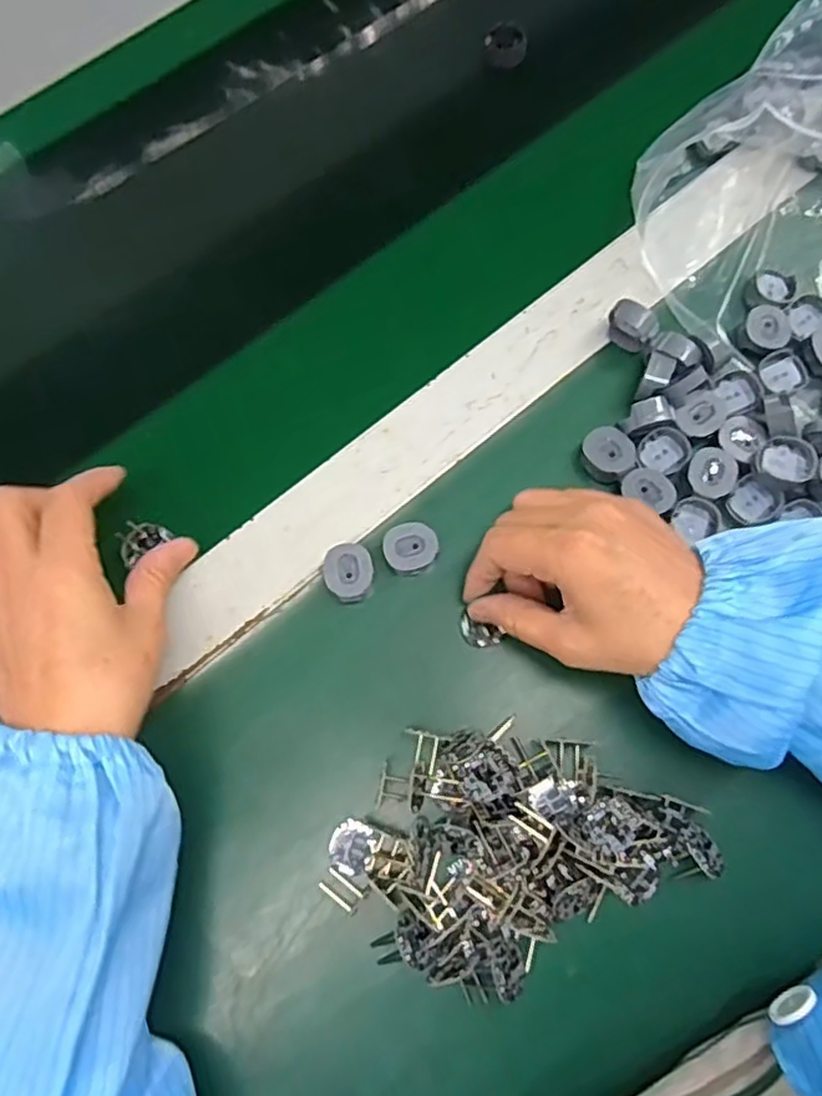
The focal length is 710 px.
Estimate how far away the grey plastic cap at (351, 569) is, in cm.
37.3
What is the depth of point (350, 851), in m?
0.34
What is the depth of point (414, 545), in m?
0.37
